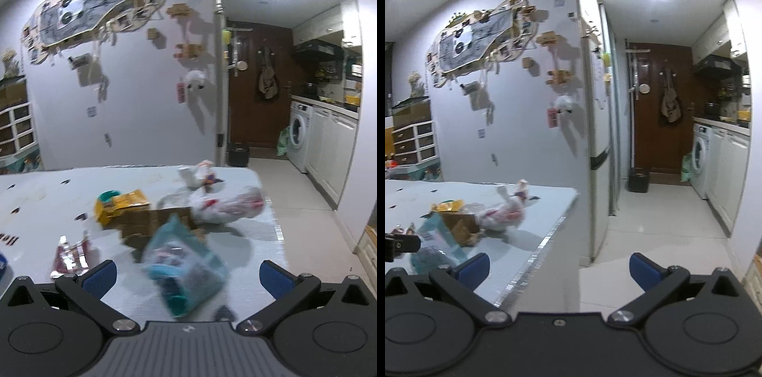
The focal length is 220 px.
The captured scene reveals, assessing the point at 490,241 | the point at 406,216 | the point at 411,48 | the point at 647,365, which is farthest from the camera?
the point at 411,48

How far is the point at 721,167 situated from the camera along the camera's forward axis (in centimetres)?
163.5

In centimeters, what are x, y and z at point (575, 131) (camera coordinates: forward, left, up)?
(107.0, -1.3, 28.6)

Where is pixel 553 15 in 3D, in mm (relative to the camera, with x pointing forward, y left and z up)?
(855, 88, 902)

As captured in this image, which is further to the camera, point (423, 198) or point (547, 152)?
point (547, 152)

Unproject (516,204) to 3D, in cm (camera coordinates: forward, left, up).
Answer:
(34.8, 9.3, -2.6)

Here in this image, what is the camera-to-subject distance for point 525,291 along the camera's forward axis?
0.288m

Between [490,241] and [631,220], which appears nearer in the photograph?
[490,241]

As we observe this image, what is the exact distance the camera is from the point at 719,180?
1.700 meters

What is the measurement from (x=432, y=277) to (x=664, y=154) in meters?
3.170

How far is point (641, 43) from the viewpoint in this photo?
2.436 m

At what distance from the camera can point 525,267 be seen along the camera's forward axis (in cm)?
30.1

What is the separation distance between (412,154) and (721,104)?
3513 millimetres

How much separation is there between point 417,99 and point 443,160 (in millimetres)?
524

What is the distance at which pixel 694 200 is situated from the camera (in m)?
2.190

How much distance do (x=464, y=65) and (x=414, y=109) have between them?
474 mm

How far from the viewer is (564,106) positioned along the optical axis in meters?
0.979

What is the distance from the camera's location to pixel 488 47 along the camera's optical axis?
0.997 m

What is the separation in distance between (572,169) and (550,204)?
2.157ft

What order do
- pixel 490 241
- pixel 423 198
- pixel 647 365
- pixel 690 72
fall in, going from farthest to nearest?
1. pixel 690 72
2. pixel 423 198
3. pixel 490 241
4. pixel 647 365

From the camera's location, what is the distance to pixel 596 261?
1385 millimetres

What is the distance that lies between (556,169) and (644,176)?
1527mm

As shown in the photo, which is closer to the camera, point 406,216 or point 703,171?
point 406,216
